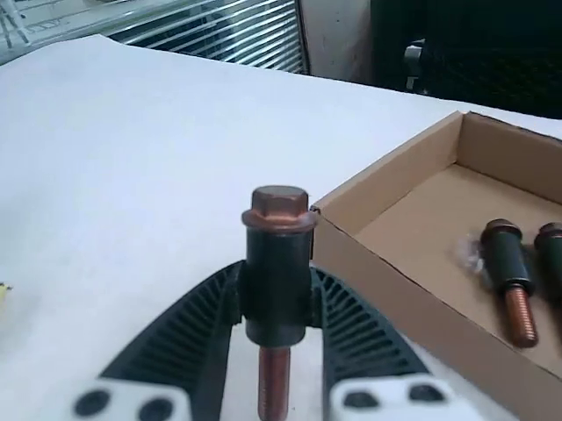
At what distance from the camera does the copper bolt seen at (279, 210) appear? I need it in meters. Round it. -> 0.12 meters
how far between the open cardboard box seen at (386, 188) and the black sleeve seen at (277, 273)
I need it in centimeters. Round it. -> 16 centimeters
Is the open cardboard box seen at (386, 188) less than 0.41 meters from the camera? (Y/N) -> Y
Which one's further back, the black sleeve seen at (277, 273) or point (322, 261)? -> Point (322, 261)
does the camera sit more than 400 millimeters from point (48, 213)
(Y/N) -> N
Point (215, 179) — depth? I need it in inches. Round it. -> 12 inches
